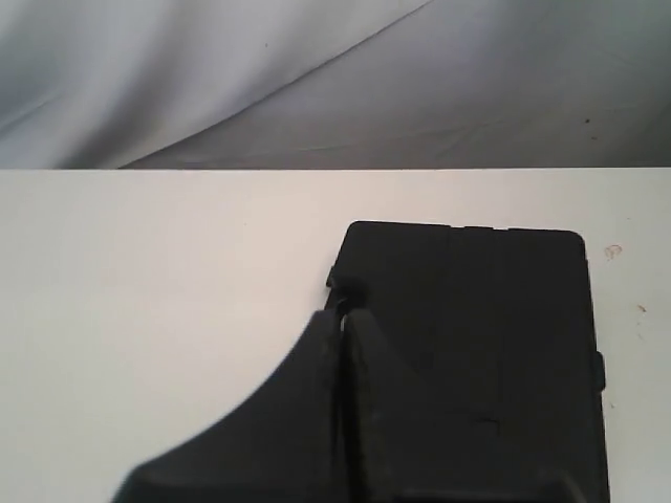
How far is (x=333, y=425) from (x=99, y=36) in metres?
0.970

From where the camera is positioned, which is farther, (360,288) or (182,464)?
(360,288)

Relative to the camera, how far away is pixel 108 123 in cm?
102.6

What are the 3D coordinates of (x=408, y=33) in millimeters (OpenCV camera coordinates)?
(114, -306, 802)

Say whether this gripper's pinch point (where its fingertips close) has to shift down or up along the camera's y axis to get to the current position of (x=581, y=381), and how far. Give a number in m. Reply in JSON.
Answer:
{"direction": "down", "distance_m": 0.069}

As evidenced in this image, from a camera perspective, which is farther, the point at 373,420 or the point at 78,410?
the point at 78,410

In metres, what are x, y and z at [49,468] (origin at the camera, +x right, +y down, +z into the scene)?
(-0.240, 0.201, 0.439)

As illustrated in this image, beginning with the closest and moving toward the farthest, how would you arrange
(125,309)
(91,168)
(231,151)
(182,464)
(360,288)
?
1. (182,464)
2. (360,288)
3. (125,309)
4. (231,151)
5. (91,168)

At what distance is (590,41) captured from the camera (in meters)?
0.759

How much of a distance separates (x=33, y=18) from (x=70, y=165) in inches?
13.43

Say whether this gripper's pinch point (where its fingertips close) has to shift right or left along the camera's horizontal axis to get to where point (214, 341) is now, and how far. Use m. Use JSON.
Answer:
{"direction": "left", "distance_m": 0.120}

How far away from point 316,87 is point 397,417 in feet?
2.862

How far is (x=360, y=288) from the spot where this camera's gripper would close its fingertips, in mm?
329

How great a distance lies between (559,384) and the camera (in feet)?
1.162

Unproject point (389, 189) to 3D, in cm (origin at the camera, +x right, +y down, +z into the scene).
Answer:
(6.8, -5.1, 63.3)

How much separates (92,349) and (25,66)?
0.687 metres

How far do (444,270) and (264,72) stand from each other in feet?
1.884

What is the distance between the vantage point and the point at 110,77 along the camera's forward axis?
3.087 feet

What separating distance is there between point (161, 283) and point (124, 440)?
18.0 cm

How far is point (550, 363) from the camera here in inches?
14.43

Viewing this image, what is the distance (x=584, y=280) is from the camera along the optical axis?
0.415 metres

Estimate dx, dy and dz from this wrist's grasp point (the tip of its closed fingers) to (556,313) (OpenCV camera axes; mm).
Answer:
(167, 29, 275)

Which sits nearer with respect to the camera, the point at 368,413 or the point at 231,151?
the point at 368,413

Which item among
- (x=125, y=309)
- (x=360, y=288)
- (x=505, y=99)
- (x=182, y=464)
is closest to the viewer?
(x=182, y=464)

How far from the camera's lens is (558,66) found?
79.5 centimetres

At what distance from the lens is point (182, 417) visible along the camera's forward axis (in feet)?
1.490

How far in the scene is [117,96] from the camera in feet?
3.191
